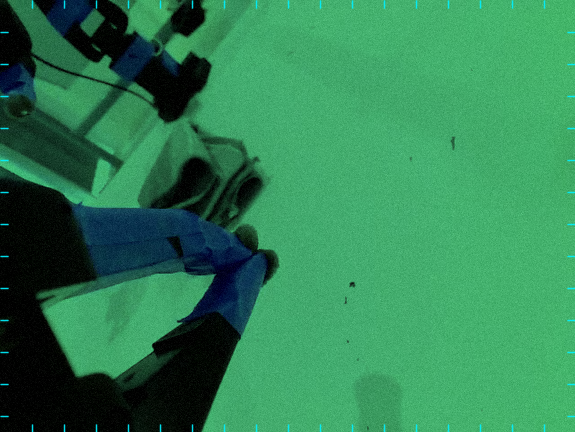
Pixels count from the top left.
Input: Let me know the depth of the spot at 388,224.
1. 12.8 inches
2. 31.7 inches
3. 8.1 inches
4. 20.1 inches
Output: 3.
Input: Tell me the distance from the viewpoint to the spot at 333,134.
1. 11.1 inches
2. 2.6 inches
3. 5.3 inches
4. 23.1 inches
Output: 1.
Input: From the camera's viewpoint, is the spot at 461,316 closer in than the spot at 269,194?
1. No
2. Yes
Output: 2.
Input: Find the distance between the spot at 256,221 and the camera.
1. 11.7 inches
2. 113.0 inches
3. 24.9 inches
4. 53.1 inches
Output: 1.
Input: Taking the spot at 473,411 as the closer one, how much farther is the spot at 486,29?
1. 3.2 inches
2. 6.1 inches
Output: 1.
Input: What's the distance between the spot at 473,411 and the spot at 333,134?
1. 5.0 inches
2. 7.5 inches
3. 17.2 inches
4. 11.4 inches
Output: 2.
